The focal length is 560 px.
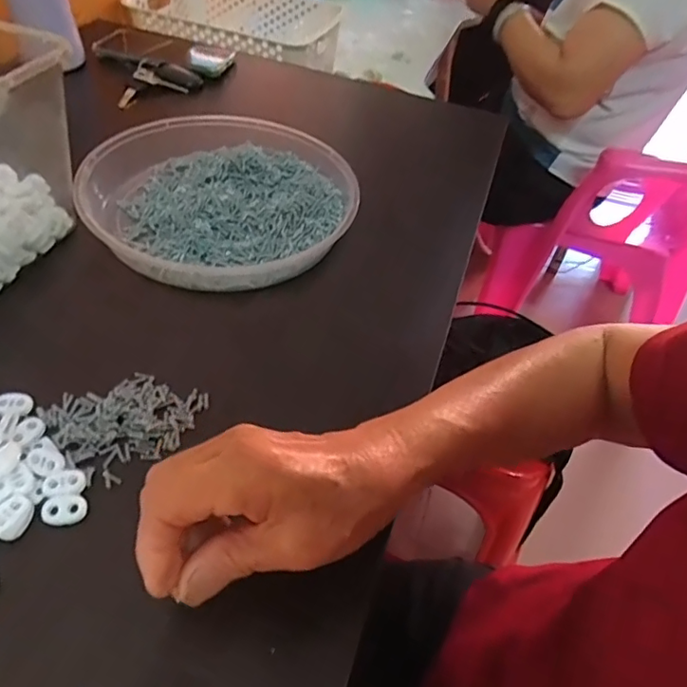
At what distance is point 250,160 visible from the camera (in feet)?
1.81

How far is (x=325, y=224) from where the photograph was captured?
0.49 m

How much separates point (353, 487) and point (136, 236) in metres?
0.33

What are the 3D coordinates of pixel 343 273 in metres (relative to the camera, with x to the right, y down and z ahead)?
(0.000, -0.058, 0.461)

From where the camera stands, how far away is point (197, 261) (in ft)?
1.51

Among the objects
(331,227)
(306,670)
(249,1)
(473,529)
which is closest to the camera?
(306,670)

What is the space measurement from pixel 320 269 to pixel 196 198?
0.444ft

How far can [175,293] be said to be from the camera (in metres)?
0.43

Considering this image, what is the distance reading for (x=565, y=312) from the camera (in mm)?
1673

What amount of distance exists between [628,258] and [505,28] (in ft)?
1.80

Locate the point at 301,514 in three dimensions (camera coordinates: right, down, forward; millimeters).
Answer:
(-17, 71, 229)

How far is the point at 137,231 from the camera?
0.48 meters

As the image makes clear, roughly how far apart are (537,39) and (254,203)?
735mm

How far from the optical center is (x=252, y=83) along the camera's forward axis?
738 mm

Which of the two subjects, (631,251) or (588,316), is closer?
(631,251)

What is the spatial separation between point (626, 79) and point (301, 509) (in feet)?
3.37

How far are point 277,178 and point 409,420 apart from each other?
335 mm

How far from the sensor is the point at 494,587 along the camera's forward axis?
44.1 centimetres

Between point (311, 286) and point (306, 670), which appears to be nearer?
point (306, 670)

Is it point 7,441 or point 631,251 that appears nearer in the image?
point 7,441

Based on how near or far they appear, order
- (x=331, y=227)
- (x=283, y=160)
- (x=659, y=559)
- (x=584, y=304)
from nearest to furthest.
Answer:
(x=659, y=559)
(x=331, y=227)
(x=283, y=160)
(x=584, y=304)

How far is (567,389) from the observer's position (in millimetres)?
327

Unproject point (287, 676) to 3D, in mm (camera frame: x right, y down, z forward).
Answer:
(-28, 169, 283)
